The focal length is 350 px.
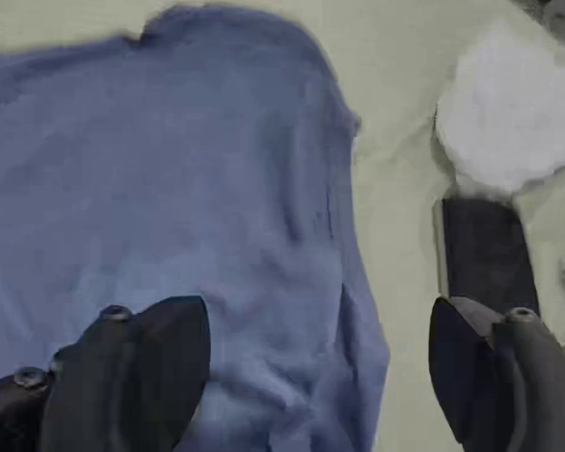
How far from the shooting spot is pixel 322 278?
22.3cm

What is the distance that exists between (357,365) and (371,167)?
0.539 feet

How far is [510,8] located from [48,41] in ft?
3.172

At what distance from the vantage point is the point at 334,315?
8.22 inches

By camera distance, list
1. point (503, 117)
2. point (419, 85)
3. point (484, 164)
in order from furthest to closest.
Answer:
1. point (419, 85)
2. point (503, 117)
3. point (484, 164)

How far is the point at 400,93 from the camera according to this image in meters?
0.345

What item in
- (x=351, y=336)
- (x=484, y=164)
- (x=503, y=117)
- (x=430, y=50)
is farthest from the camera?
(x=430, y=50)

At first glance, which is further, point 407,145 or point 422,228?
point 407,145

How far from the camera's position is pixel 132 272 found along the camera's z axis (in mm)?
237

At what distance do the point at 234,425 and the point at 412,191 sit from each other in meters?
0.216

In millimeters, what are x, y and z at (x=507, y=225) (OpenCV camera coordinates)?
(179, 7, 244)

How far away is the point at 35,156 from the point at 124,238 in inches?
5.75

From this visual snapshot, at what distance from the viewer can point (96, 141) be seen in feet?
0.982

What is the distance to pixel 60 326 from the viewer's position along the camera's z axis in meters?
0.210

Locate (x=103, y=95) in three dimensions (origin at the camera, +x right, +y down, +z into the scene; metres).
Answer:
(-0.199, -0.131, 0.333)

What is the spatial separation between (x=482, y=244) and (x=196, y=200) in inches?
8.74

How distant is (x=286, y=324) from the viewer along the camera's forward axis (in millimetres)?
212

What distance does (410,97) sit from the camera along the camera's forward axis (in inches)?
13.44

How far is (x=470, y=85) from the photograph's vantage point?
0.326m

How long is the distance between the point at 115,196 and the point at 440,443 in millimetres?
291

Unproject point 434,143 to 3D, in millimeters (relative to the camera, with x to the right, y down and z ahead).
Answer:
(144, -74, 302)

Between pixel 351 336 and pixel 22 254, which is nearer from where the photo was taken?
pixel 351 336

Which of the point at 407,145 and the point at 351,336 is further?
the point at 407,145
